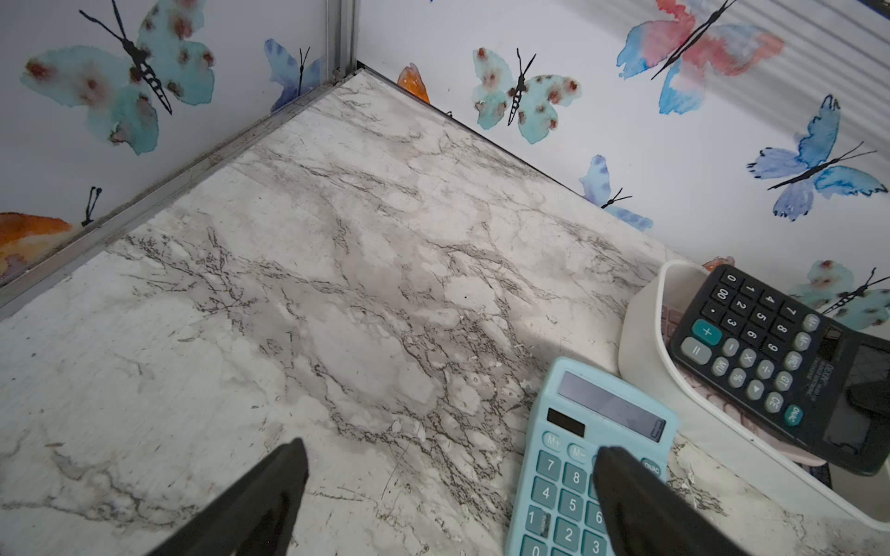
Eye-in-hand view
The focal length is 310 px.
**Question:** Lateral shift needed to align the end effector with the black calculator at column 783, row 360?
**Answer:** 29.1 cm right

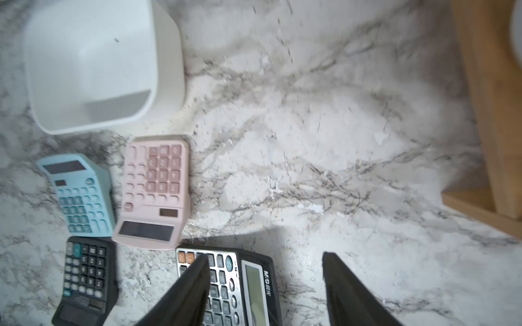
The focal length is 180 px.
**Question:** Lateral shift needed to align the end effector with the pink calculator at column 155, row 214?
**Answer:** 16.0 cm left

